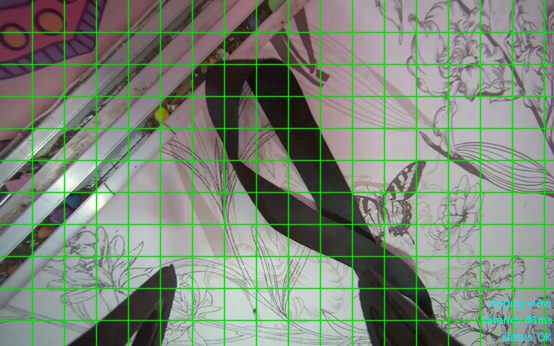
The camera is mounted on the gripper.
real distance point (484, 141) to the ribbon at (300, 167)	16.6 cm
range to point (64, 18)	9.6 cm
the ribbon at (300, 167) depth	12.7 cm
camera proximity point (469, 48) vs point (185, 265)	Point (185, 265)
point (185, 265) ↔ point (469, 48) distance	24.8 cm
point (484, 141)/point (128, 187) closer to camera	Point (128, 187)
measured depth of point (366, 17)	12.4 cm
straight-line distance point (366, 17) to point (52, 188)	21.5 cm
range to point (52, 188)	11.4 cm
